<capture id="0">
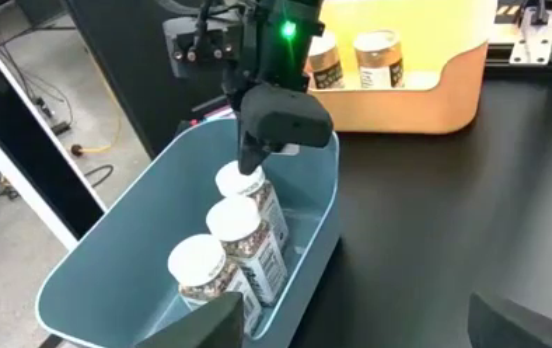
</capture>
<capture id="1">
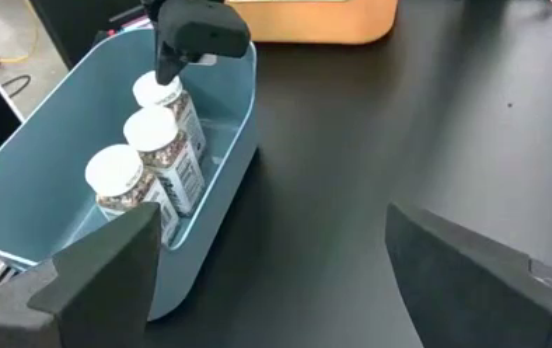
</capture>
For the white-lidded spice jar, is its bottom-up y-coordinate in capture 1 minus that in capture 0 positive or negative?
Positive

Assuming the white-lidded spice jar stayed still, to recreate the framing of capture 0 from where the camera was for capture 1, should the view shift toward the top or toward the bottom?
Toward the top

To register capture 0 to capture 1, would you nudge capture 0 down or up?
Up

